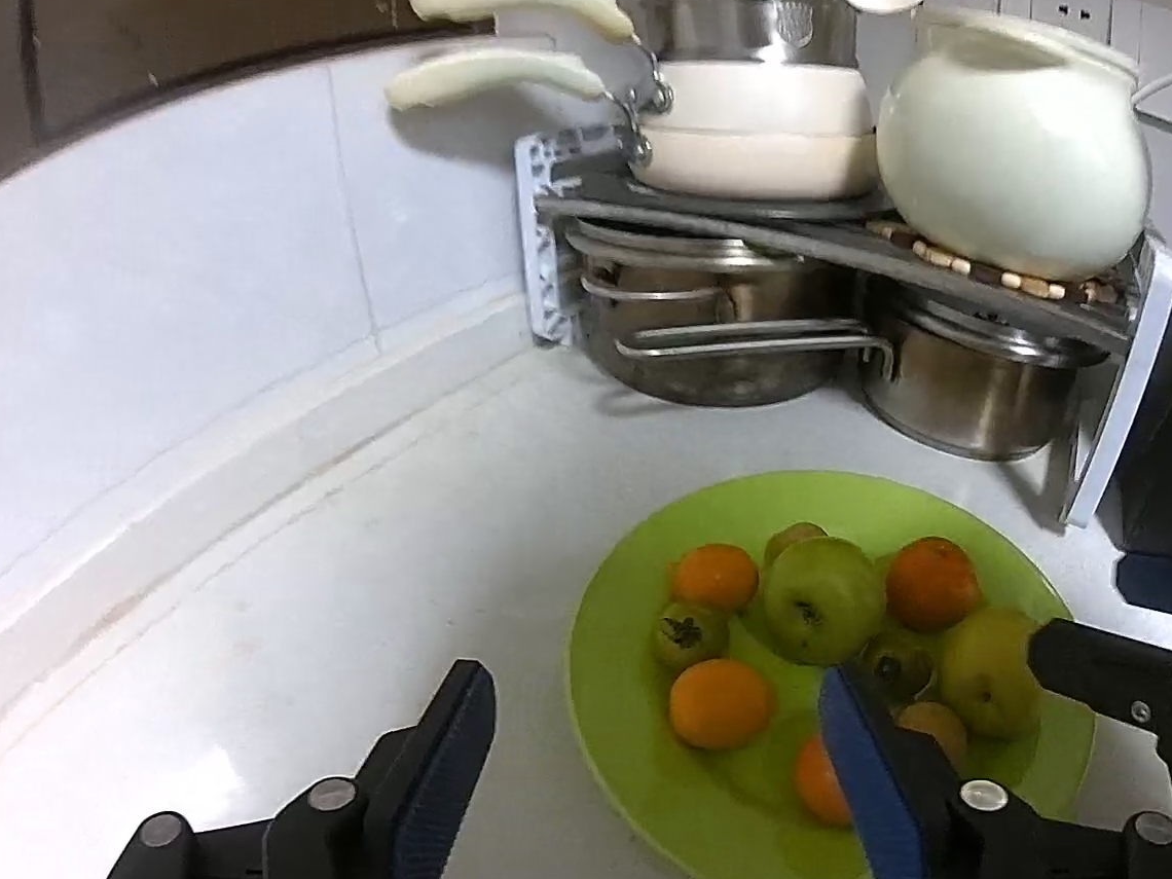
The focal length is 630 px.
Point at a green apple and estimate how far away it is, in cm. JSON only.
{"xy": [819, 599], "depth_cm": 22.8}
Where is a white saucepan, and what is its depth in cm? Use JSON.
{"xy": [758, 132], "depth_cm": 31.1}
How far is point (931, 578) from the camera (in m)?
0.246
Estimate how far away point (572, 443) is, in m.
0.385
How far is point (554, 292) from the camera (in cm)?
45.1
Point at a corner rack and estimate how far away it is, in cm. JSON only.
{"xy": [871, 245], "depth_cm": 30.1}
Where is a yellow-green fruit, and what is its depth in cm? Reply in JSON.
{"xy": [989, 671], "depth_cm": 19.8}
